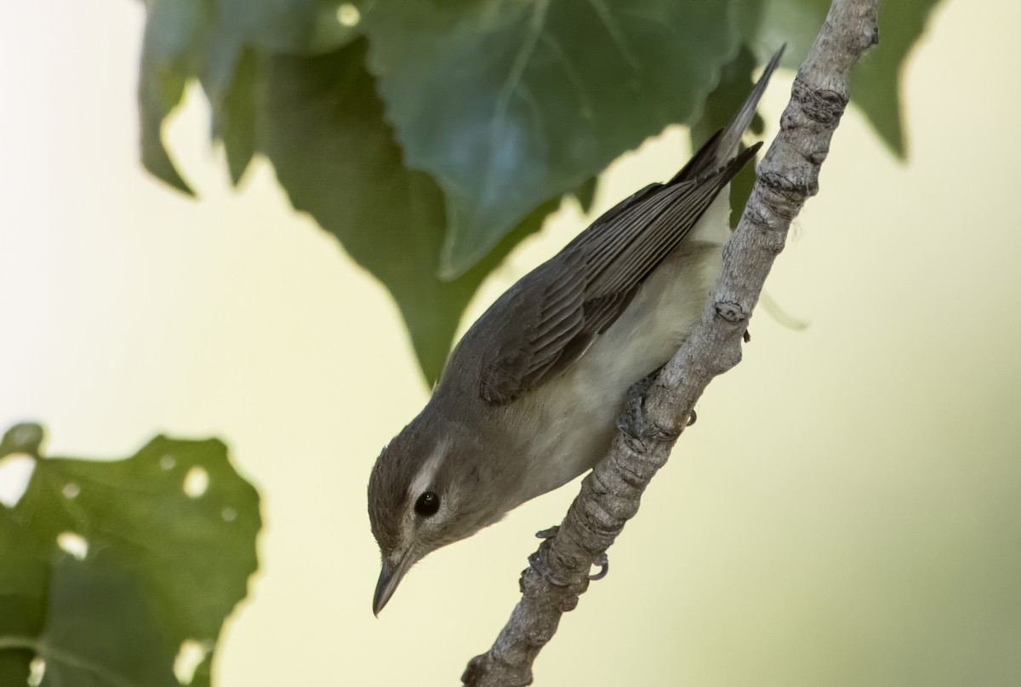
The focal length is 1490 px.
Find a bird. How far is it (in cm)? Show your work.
Pixel: (556, 360)
Edges: (373, 609), (781, 49)
Size in the image = √((781 - 373)² + (609 - 49)²) = 693 px
Physical size ≈ 12.2 cm
Distance = focal length × physical size / size in the image = 1490 × 12.2 / 693 = 26.2 cm
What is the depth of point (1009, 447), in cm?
28.6
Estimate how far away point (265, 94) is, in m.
0.262
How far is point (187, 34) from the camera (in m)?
0.259
